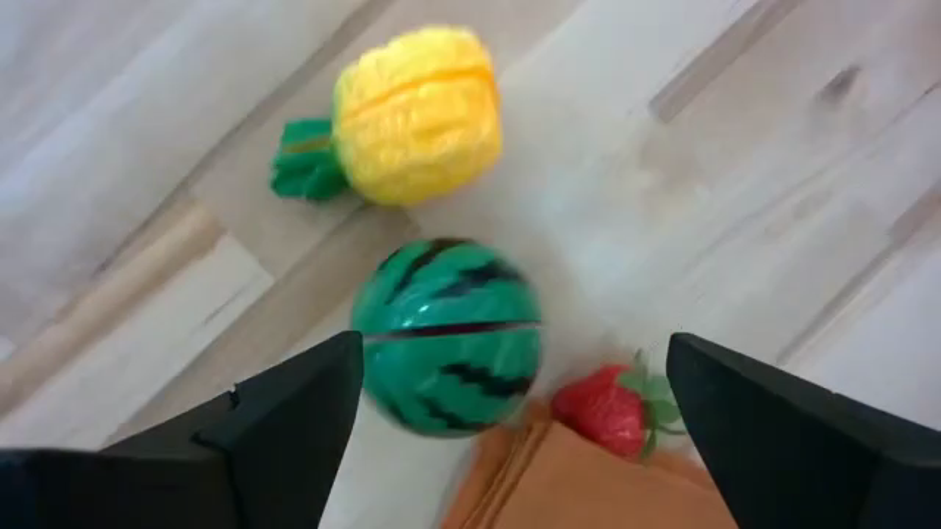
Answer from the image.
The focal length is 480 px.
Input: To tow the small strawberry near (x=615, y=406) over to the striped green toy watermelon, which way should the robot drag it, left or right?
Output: Left.
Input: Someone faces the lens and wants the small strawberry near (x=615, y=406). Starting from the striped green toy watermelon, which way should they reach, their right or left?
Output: Left.
